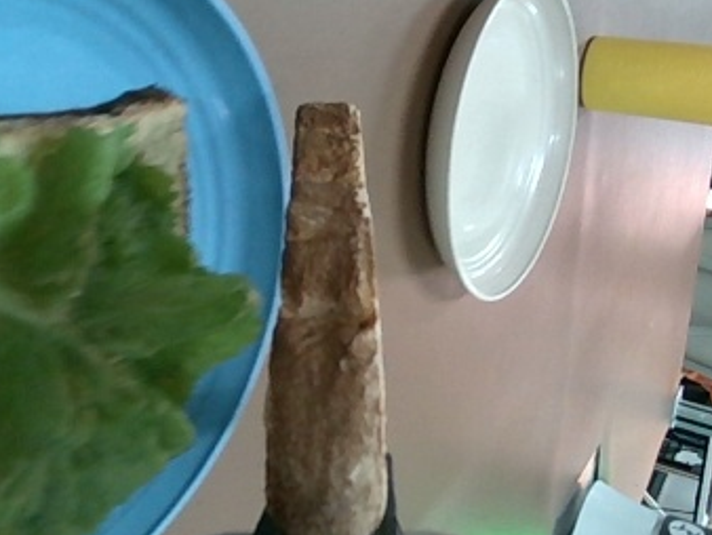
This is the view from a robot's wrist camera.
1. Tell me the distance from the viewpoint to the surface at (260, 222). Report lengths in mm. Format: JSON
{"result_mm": 293}
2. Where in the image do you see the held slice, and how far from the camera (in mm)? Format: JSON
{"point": [331, 352], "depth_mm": 129}
